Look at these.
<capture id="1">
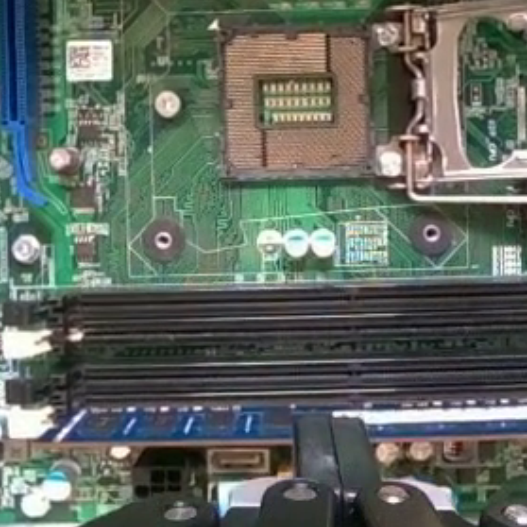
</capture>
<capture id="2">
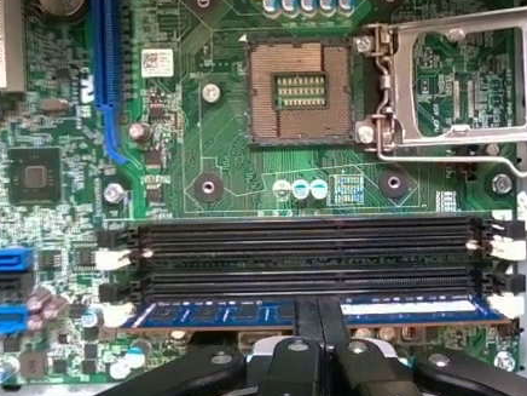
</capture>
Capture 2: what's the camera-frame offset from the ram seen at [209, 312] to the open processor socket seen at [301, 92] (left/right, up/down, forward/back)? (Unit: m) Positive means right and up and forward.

[0.035, 0.085, 0.010]

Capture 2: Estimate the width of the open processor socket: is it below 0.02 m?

No

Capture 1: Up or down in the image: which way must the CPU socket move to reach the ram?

down

